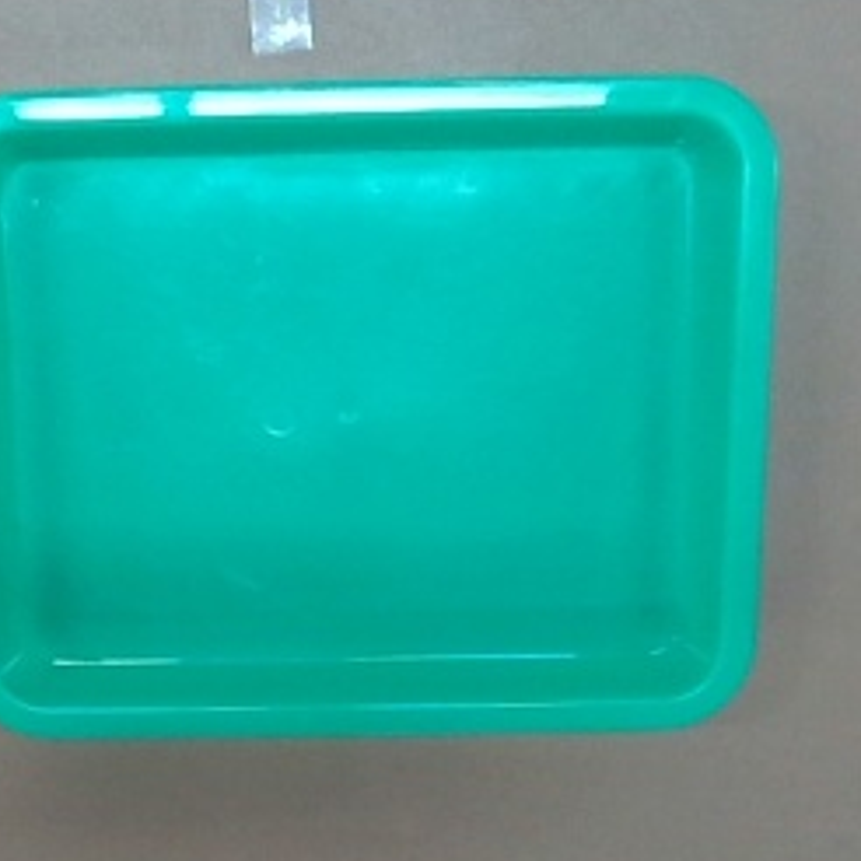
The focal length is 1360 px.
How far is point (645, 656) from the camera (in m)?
0.589
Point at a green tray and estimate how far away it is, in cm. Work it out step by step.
Location: (358, 393)
Opposite edges: (352, 87), (365, 734)
Size in pixels = sqrt((365 - 352)**2 + (734 - 87)**2) = 647 px
Real size ~ 26.6 cm
Distance from the camera = focal length * real size / size in pixels = 1360 * 26.6 / 647 = 55.9 cm
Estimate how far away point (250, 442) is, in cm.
58.3
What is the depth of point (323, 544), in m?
0.592
